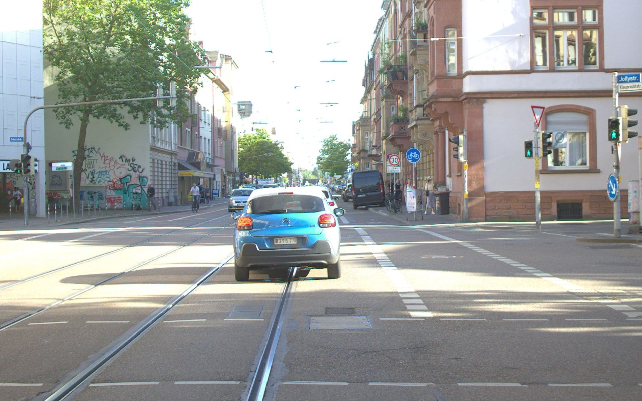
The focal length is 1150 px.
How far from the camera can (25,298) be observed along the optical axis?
16.1 metres

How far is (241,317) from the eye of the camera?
13.3m

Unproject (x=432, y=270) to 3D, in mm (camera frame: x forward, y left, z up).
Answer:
(19581, -1946, -1262)

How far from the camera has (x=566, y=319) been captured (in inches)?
516

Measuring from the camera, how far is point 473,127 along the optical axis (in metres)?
45.0

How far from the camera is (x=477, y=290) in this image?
16.3 meters

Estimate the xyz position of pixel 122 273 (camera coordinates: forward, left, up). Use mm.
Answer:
(20494, 3509, -1374)

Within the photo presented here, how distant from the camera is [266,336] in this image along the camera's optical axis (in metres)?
11.6

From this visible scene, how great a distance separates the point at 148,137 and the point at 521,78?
134 feet

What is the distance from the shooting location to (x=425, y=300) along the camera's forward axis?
1492 cm

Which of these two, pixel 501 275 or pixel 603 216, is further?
pixel 603 216

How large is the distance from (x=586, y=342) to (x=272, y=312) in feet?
13.2

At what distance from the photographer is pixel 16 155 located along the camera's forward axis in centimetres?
6137

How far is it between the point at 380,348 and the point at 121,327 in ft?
10.6

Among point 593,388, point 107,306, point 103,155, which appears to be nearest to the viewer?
point 593,388

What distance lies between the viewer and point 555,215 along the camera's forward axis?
43302 millimetres

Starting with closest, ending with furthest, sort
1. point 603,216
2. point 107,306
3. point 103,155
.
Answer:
point 107,306 < point 603,216 < point 103,155

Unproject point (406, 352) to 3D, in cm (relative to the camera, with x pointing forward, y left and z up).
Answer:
(1068, -81, -144)

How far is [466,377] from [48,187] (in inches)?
2260

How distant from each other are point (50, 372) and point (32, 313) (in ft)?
15.7

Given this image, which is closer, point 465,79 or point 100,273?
point 100,273

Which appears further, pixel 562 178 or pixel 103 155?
pixel 103 155

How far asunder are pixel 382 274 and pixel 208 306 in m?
5.04
